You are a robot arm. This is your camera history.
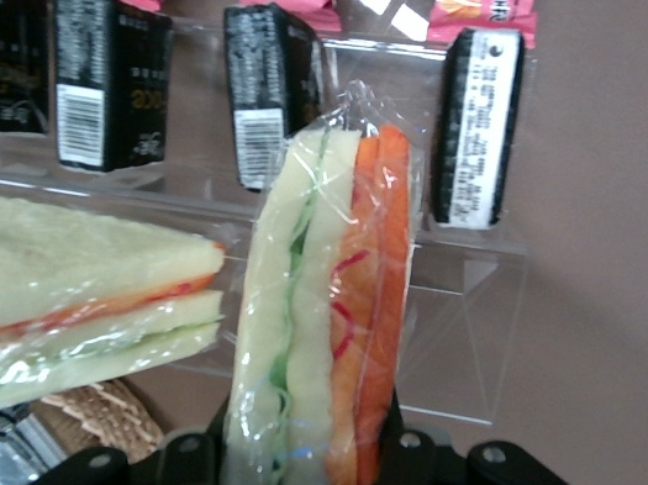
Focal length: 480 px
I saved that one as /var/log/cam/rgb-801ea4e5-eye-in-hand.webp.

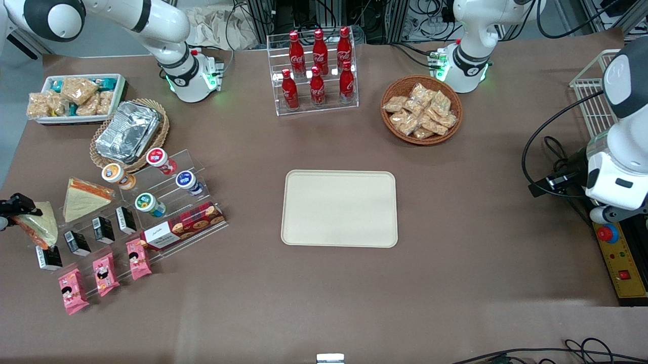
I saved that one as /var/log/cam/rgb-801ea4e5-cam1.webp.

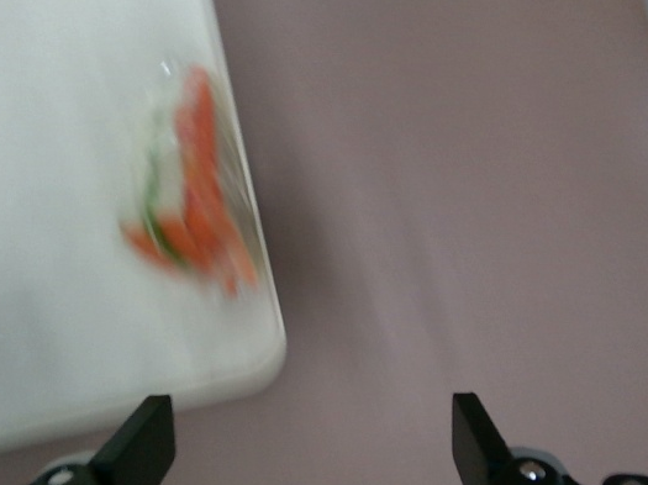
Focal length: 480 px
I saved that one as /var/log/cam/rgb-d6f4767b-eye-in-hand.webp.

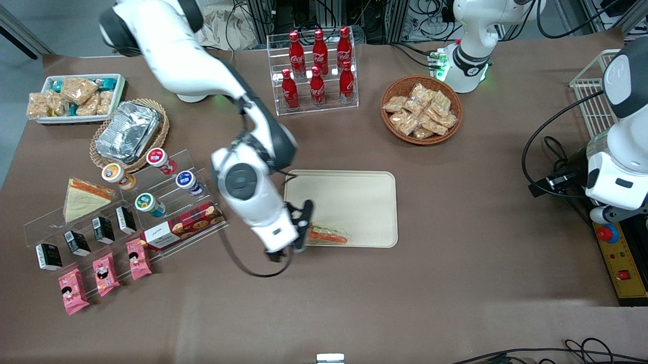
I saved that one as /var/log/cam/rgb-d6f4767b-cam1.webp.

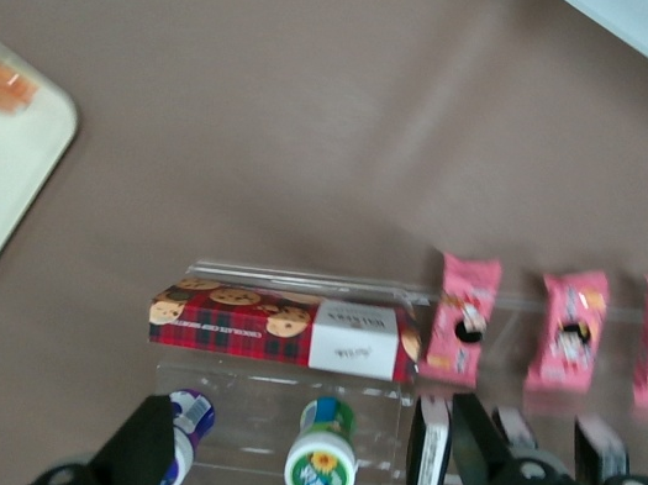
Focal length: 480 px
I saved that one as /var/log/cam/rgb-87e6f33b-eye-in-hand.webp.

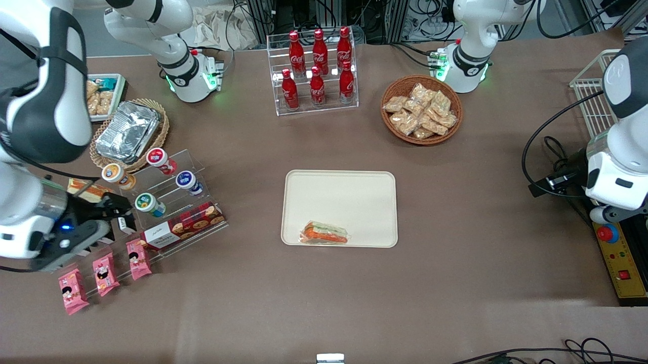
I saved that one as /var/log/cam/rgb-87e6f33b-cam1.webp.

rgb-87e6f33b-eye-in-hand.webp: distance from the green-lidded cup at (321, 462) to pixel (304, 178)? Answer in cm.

27.9

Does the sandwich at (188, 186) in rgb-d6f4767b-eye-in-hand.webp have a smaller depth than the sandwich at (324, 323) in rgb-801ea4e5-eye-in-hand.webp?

no

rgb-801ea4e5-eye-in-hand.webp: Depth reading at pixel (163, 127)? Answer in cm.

24.2

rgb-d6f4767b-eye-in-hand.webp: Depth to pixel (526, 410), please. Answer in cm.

34.3

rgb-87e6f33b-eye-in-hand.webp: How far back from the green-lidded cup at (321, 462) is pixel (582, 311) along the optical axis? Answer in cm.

7.2

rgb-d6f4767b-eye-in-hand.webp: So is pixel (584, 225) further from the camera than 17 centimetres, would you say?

yes

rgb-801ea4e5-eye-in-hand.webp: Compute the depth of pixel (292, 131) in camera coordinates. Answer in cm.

19.2

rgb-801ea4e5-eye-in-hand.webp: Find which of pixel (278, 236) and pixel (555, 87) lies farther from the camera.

pixel (555, 87)

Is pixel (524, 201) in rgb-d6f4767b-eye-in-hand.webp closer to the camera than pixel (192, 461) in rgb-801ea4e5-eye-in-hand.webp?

no

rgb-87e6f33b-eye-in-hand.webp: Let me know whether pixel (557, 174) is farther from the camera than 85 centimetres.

no

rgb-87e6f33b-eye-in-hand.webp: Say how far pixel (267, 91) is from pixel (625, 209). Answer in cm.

39.9

